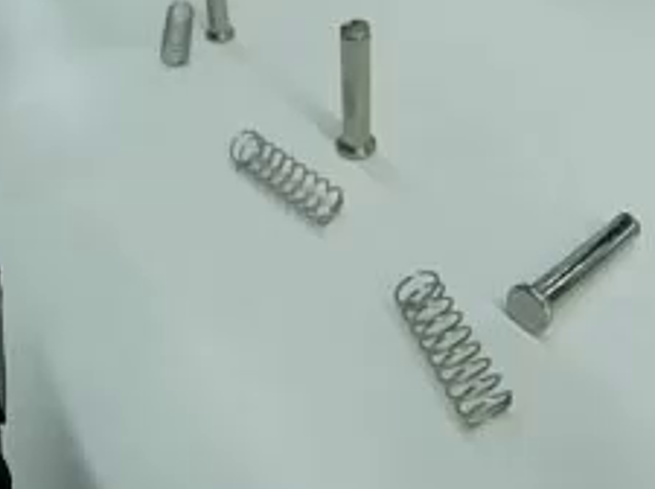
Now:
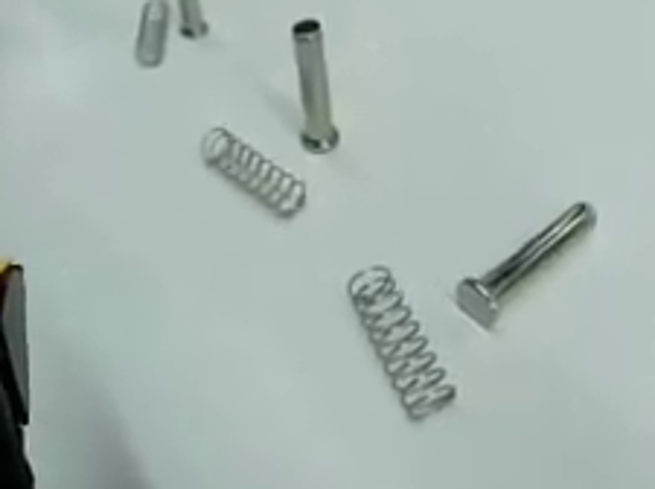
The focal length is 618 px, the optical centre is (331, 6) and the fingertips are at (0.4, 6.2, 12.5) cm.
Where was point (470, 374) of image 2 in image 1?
[520, 381]
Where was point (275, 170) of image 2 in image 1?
[309, 174]
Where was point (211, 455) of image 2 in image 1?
[246, 464]
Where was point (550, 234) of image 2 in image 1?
[593, 242]
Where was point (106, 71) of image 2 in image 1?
[129, 70]
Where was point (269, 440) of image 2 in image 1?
[311, 449]
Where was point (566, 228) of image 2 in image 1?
[615, 239]
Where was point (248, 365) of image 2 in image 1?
[287, 370]
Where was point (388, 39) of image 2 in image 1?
[418, 50]
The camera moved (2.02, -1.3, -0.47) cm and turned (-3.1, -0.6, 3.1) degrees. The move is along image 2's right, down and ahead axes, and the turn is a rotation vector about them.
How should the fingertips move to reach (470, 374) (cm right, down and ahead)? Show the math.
Same point in image 1: (520, 381)
Lens distortion: too large to triangulate
Depth by eye ≈ 15.7 cm
Right of the camera ≈ 4.1 cm
Down from the camera ≈ 10.9 cm
Offset = (right, down, depth) - fingertips = (4.1, 10.9, 15.7) - (0.4, 6.2, 12.5) = (3.7, 4.7, 3.2) cm
Is that point where the fingertips would close? no
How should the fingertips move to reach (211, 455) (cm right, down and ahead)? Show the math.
Same point in image 1: (246, 464)
Lens distortion: too large to triangulate
Depth by eye ≈ 13.8 cm
Right of the camera ≈ -3.4 cm
Down from the camera ≈ 12.7 cm
Offset = (right, down, depth) - fingertips = (-3.4, 12.7, 13.8) - (0.4, 6.2, 12.5) = (-3.8, 6.5, 1.3) cm
Is that point where the fingertips would close? no
